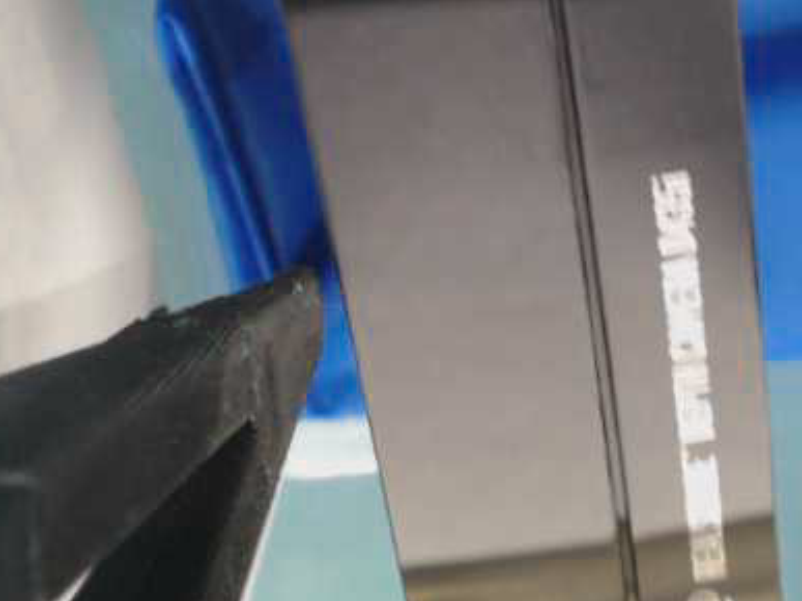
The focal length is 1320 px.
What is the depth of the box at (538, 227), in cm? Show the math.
Real size ≈ 5.2 cm
Endpoints: (337, 243), (750, 211)
Size in the image = √((750 − 337)² + (243 − 211)²) = 414 px
Distance = focal length × real size / size in the image = 1320 × 5.2 / 414 = 16.6 cm
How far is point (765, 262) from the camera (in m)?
0.270
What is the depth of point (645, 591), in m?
0.190
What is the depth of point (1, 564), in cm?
9.5
